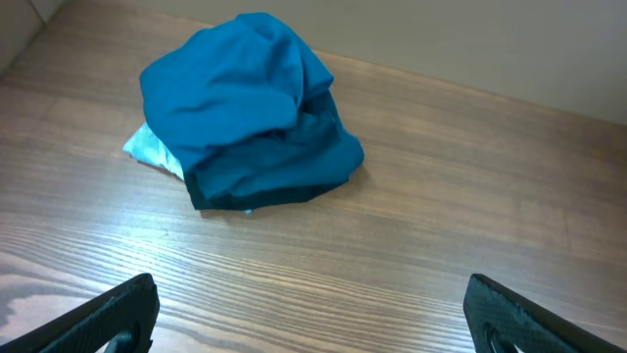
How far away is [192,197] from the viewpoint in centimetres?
49.9

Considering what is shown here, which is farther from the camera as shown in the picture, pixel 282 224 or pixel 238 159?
pixel 282 224

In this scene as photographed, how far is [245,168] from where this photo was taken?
1.474ft

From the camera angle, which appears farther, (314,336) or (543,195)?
(543,195)

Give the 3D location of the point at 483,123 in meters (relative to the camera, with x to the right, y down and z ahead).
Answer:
(0.385, -0.124, 0.718)

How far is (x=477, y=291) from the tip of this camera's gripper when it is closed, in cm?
4.8

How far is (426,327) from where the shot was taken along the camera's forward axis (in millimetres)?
497

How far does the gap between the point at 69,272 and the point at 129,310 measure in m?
0.482

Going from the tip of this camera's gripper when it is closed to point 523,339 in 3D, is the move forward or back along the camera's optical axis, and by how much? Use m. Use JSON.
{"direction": "back", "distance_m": 0.023}

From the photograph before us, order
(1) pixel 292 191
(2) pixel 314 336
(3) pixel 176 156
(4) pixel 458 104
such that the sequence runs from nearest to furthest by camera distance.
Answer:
(3) pixel 176 156 → (2) pixel 314 336 → (1) pixel 292 191 → (4) pixel 458 104

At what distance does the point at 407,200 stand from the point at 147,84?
468 millimetres

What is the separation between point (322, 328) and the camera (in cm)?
47.0

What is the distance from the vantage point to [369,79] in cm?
71.5

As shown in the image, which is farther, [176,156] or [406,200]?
[406,200]

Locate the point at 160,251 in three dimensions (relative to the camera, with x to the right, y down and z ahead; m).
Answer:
(-0.233, 0.112, 0.478)

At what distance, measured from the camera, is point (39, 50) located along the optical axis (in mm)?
602

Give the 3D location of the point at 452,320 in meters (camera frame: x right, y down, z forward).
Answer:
(0.223, 0.230, 0.509)

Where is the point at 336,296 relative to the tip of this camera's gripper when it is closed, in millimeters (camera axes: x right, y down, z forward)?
(36, 151, 399)

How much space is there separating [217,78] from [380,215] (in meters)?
0.350

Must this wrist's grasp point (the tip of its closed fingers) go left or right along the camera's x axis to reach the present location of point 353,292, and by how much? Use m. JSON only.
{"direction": "right", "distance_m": 0.063}

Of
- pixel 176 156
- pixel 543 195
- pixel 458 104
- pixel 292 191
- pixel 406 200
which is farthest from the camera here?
pixel 458 104

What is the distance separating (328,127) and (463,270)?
34.1 centimetres

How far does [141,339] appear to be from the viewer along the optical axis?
87 mm

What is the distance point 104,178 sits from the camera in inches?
20.18

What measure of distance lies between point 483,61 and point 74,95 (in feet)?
2.703

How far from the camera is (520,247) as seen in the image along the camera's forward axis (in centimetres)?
59.1

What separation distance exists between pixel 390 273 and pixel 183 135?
0.381 m
